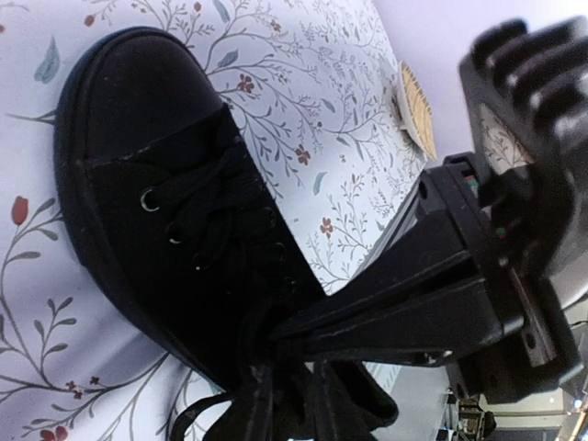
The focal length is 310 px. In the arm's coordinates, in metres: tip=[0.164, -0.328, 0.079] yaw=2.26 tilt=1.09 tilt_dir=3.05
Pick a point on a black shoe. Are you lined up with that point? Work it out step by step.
Black shoe: pixel (178, 230)
Going straight down, the gripper lands at: (209, 355)
Gap right in the picture ≈ -0.021 m
Gap up in the picture ≈ 0.050 m
Picture right, in the arm's axes = (cos(yaw), sin(yaw)) = (cos(2.26), sin(2.26)) = (-0.636, 0.772)
Picture up, in the arm's axes = (-sin(yaw), cos(yaw)) = (-0.772, -0.636)
Move = gap right * picture right + gap up * picture up = -0.021 * (-0.636, 0.772) + 0.050 * (-0.772, -0.636) = (-0.025, -0.048) m
New position = tip + move = (0.164, -0.328) + (-0.025, -0.048) = (0.139, -0.376) m
Distance to move = sqrt((-0.025)^2 + (-0.048)^2) = 0.054 m
Lined up (within 0.02 m)? 0.054 >= 0.02, so no
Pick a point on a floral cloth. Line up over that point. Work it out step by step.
Floral cloth: pixel (303, 69)
Going straight down, the gripper lands at: (209, 355)
Gap right in the picture ≈ 0.109 m
Gap up in the picture ≈ 0.225 m
Picture right, in the arm's axes = (cos(yaw), sin(yaw)) = (cos(2.26), sin(2.26)) = (-0.636, 0.772)
Picture up, in the arm's axes = (-sin(yaw), cos(yaw)) = (-0.772, -0.636)
Move = gap right * picture right + gap up * picture up = 0.109 * (-0.636, 0.772) + 0.225 * (-0.772, -0.636) = (-0.243, -0.059) m
New position = tip + move = (0.164, -0.328) + (-0.243, -0.059) = (-0.079, -0.387) m
Distance to move = sqrt((-0.243)^2 + (-0.059)^2) = 0.250 m
Lined up before the move (within 0.02 m)? 0.250 >= 0.02, so no
